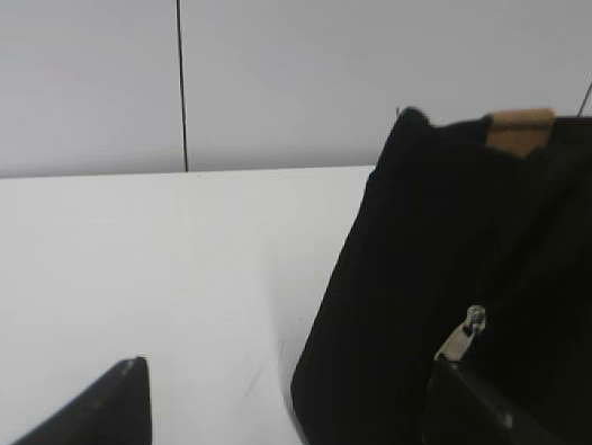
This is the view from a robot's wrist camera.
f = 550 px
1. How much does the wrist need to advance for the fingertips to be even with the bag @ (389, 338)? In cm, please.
8.7
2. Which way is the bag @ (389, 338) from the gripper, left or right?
right
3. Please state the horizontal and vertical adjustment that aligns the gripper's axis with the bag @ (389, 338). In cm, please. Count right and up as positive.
4.0, -3.5
